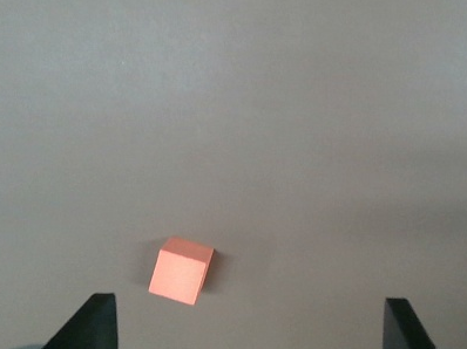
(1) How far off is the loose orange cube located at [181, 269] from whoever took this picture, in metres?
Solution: 0.582 m or so.
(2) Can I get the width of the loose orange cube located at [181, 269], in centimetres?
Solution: Something like 6.8 cm.
